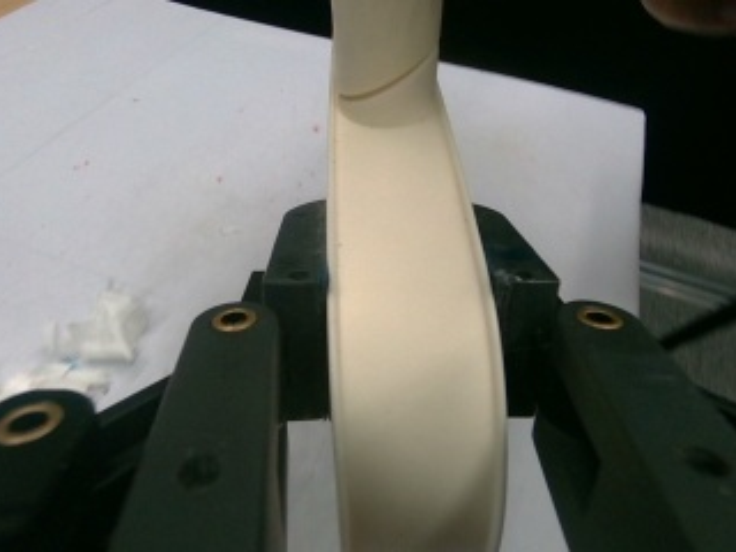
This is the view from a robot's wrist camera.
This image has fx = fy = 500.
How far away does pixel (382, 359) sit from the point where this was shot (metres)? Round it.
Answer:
0.08
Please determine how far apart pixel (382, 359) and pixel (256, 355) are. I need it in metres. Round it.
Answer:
0.02
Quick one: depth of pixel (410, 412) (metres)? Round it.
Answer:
0.07
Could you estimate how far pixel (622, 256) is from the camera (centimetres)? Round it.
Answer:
27
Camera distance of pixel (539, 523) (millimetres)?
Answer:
179
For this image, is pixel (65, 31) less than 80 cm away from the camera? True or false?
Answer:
true
